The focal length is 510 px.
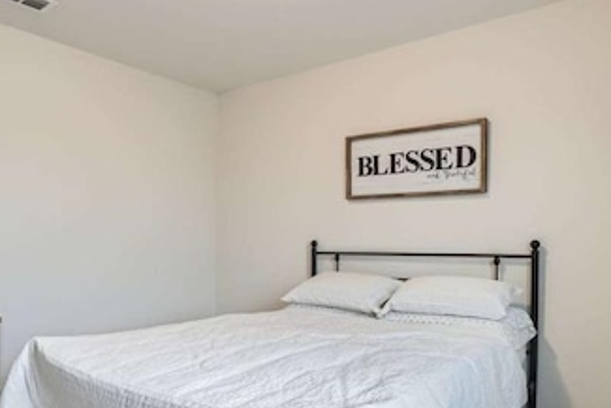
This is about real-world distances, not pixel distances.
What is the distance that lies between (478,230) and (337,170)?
1.10 meters

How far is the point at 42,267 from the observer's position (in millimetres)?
3216

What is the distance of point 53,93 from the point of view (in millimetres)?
3343

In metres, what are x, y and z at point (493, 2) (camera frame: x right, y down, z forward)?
(1.02, -1.09, 2.98)

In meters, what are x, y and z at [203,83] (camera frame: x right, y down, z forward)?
(-0.86, -0.98, 4.30)

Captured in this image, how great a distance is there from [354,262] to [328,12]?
163 cm

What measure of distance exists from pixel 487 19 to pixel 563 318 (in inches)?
69.8

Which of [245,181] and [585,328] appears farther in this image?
[245,181]

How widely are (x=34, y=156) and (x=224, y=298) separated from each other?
6.25ft

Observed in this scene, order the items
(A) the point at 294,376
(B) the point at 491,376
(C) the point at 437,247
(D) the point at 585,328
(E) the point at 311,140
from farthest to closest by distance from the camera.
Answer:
(E) the point at 311,140 → (C) the point at 437,247 → (D) the point at 585,328 → (B) the point at 491,376 → (A) the point at 294,376

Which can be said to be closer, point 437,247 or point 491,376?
point 491,376

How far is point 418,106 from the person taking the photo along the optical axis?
345 centimetres

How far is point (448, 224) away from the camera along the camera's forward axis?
10.7 ft

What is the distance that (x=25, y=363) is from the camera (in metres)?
1.97

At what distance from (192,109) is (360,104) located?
4.87ft

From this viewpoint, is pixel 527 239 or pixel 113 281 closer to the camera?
pixel 527 239

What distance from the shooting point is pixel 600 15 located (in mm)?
2869

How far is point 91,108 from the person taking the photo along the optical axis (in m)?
3.56

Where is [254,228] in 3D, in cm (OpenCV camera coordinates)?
(-43, 22, 422)

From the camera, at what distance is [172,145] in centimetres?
413

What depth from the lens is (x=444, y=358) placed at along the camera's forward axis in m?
1.94

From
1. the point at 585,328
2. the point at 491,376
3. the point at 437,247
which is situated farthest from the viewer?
the point at 437,247

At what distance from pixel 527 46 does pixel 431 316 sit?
1633 millimetres
